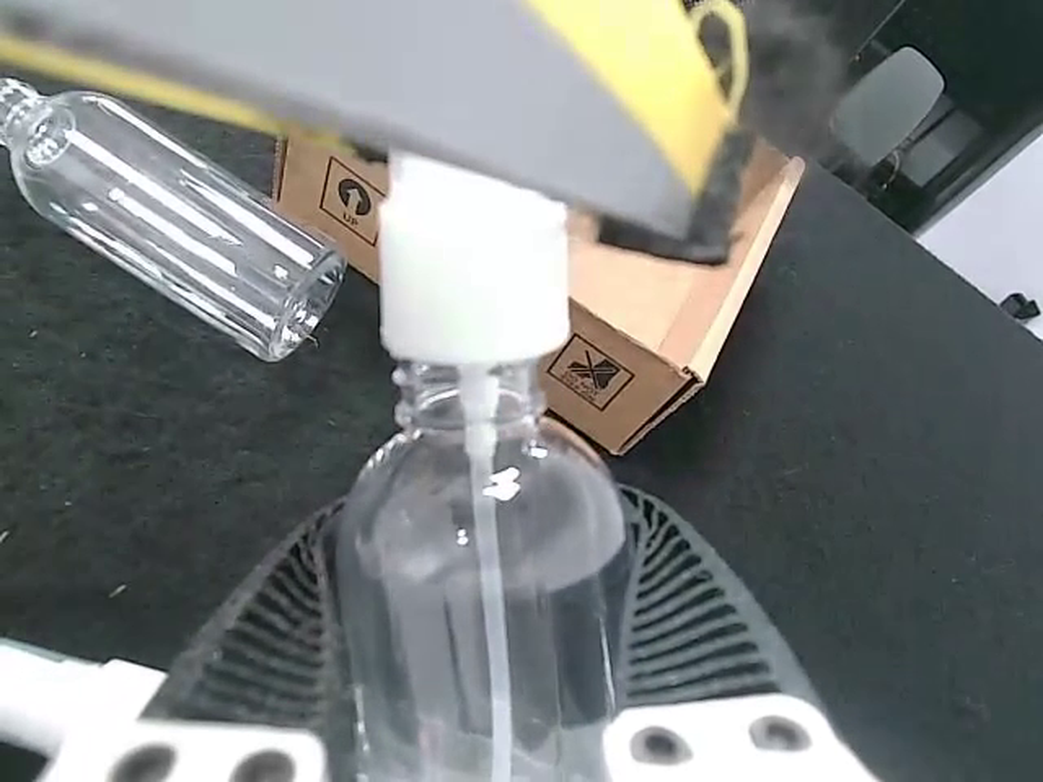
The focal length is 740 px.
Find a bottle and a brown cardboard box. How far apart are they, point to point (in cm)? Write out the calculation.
Bottle: at (147, 202), depth: about 20.9 cm
Brown cardboard box: at (654, 318), depth: about 30.1 cm
Offset in the image plane: about 16.2 cm
Depth offset = 30.1 - 20.9 = 9.2 cm
Distance = sqrt(offset in the image plane^2 + depth offset^2) = sqrt(16.2^2 + 9.2^2) = 18.6 cm
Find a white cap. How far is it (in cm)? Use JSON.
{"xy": [473, 245], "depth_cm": 8.5}
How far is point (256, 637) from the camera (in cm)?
9.1
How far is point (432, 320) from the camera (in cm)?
8.9
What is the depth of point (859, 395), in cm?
31.9
